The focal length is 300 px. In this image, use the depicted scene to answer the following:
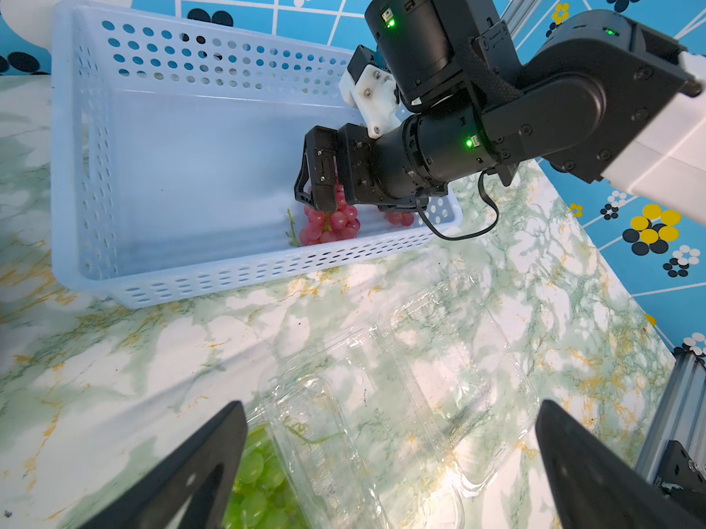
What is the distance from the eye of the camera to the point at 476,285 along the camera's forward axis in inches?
16.19

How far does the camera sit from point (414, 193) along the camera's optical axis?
0.25m

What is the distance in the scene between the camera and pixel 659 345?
0.50m

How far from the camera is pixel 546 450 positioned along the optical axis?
3.30 inches

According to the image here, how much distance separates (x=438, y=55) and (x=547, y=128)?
0.07 m

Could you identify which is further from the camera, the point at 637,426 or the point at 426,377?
the point at 637,426

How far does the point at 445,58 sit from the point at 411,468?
1.091 ft

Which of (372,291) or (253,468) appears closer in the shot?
(253,468)

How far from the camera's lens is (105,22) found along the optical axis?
29.3 centimetres

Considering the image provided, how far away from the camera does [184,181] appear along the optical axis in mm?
332

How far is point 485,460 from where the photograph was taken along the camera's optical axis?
1.066ft

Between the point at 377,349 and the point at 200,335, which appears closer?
the point at 200,335

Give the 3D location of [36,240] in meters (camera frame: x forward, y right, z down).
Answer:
(0.276, -0.259, -0.020)

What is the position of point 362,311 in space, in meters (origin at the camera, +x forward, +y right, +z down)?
(0.343, 0.014, 0.049)

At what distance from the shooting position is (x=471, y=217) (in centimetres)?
46.0

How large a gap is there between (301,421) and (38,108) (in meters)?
0.37

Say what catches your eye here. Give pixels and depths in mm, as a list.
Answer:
- barely visible box (314, 412): 293 mm
- basket (84, 182): 240 mm

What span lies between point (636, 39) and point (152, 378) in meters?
0.38
